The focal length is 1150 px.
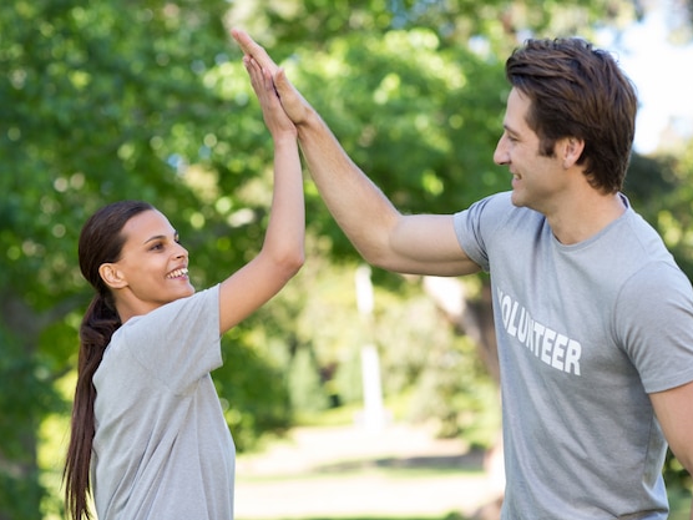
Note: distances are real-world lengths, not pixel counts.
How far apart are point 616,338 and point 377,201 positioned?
0.97 m

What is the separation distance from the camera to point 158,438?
286cm

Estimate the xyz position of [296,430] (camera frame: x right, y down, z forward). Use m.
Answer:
(-2.13, 7.21, 48.75)

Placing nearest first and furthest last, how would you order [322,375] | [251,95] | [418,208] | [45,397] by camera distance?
[45,397] < [251,95] < [418,208] < [322,375]

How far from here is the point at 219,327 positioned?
2.84m

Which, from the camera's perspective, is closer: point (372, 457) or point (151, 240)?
point (151, 240)

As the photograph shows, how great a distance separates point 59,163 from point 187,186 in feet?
6.86

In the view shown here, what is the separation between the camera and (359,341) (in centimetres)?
4828

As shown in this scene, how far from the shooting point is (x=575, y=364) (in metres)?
2.49

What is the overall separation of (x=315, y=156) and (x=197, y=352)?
72 centimetres

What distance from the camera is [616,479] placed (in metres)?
2.53

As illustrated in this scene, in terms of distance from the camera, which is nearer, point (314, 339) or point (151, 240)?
point (151, 240)

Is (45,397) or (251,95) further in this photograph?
(251,95)

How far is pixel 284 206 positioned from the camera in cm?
296

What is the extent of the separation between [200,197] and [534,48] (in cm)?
1157

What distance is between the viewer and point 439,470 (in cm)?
3403

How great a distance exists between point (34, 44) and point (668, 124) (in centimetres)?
3129

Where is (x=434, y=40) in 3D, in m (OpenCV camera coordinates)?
(1.09, -2.72, 14.33)

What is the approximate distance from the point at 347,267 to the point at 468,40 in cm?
385

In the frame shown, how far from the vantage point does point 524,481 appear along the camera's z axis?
2.63m

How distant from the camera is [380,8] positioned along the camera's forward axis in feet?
48.8

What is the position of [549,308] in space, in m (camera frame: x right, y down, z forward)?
(0.45, 0.11, 2.58)

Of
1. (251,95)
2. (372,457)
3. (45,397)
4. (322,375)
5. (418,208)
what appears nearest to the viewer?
(45,397)
